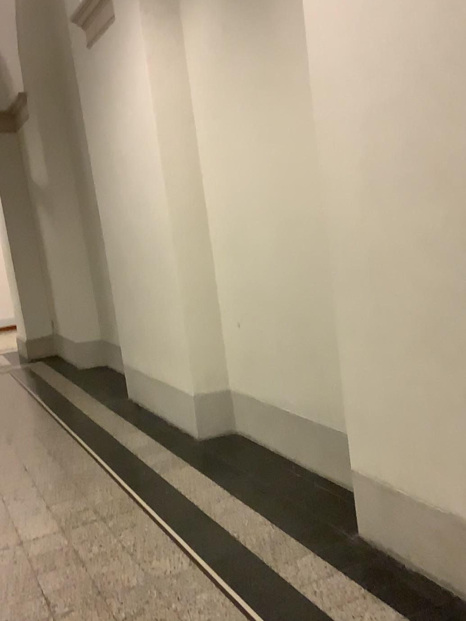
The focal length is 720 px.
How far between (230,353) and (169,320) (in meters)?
0.48

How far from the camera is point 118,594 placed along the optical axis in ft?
9.21

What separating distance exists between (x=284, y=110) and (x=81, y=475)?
2.41 metres

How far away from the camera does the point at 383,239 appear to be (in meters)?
2.58

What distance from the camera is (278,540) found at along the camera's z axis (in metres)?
3.11

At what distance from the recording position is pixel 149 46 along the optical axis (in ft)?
14.5

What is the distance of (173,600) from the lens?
2.71m

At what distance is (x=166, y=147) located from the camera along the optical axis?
15.0 ft

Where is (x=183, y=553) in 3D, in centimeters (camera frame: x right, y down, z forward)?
(-22, 105, 309)

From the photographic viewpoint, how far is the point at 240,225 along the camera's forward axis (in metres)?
4.20

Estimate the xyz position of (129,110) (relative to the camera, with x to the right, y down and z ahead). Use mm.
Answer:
(-678, -1306, 4754)

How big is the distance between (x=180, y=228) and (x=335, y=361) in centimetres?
164

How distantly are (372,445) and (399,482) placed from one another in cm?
19

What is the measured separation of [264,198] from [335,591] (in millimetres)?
2067

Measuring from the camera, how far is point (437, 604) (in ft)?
8.05

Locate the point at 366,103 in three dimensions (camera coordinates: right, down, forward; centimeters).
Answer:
(46, -72, 253)

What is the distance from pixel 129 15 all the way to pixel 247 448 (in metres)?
2.77

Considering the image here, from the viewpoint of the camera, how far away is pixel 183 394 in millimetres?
4767
